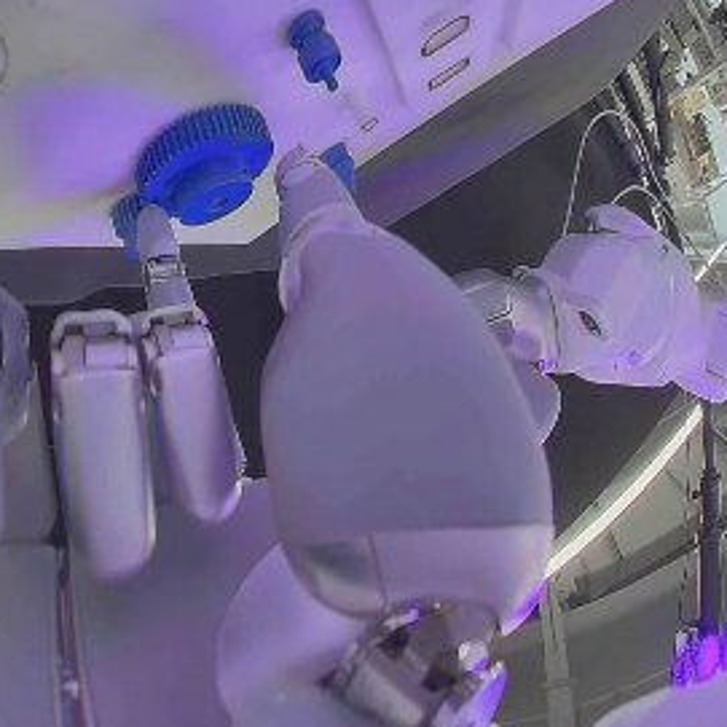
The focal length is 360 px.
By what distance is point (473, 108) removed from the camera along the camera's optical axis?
0.886 feet

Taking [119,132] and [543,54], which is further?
[543,54]

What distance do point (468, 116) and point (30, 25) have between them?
31.6 centimetres

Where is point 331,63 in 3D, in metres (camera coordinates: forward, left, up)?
(0.100, 0.007, 0.077)

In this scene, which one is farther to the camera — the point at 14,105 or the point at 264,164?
the point at 264,164

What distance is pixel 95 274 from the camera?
0.19 meters

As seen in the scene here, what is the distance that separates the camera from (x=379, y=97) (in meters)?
0.17

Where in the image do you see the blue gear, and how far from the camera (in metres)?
(202, 156), 0.116 metres

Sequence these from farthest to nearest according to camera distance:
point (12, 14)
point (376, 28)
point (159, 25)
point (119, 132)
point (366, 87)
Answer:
point (366, 87)
point (376, 28)
point (119, 132)
point (159, 25)
point (12, 14)

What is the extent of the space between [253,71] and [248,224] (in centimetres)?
16.0

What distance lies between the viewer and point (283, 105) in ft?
0.44

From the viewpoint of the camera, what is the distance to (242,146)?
4.91 inches

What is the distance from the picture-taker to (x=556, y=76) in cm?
29.1

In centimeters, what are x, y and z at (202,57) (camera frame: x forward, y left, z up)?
(8.5, 4.6, 7.5)

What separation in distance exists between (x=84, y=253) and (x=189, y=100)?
0.375 ft

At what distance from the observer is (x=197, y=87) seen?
3.76 inches

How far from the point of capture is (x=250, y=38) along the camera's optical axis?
90 millimetres
